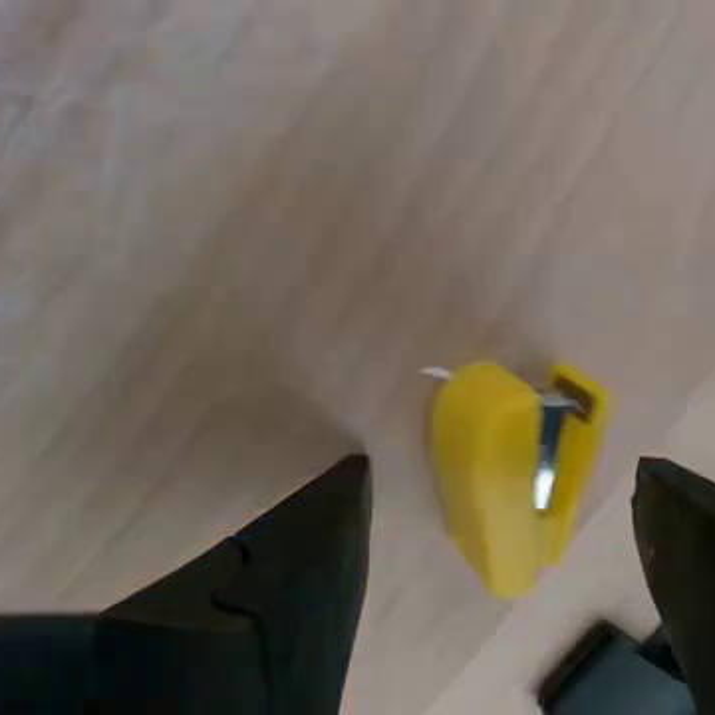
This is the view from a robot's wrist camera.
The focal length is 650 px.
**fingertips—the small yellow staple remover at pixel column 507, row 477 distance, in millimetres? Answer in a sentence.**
The distance separating the small yellow staple remover at pixel column 507, row 477 from the fingertips is 9 mm.

